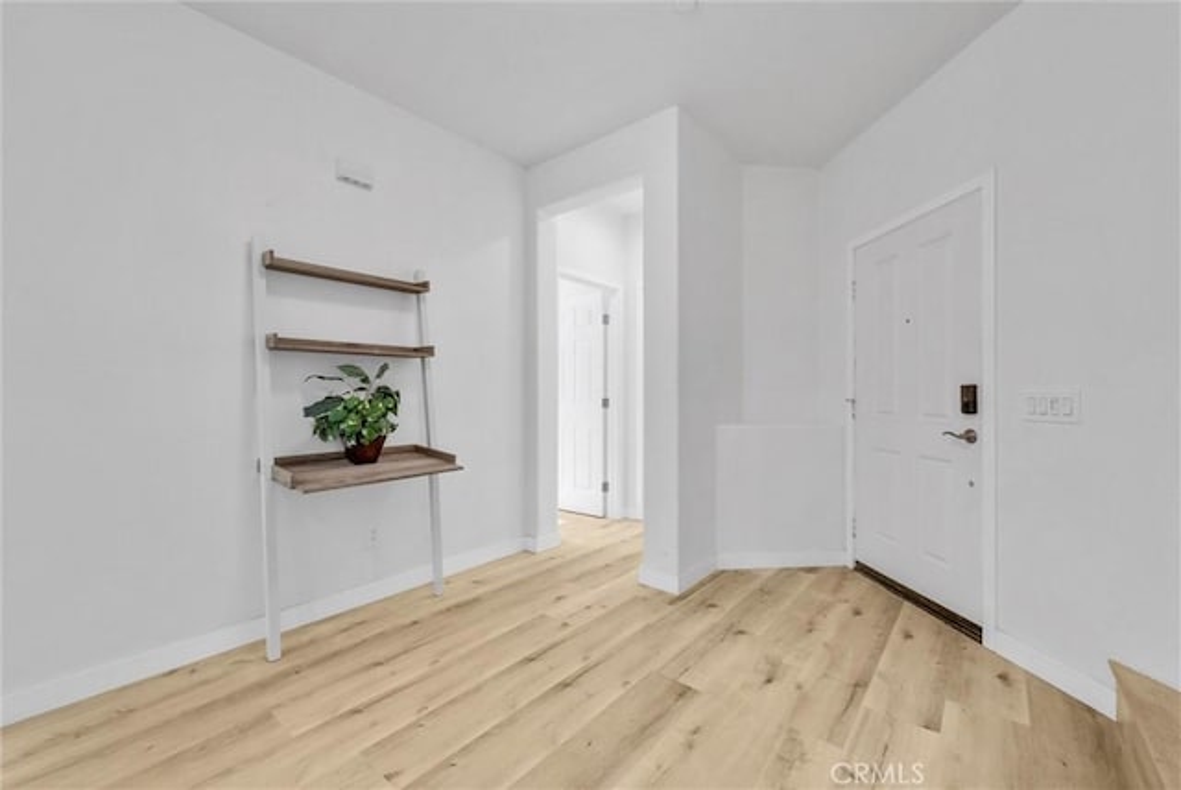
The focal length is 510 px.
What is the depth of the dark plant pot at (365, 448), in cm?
246.1
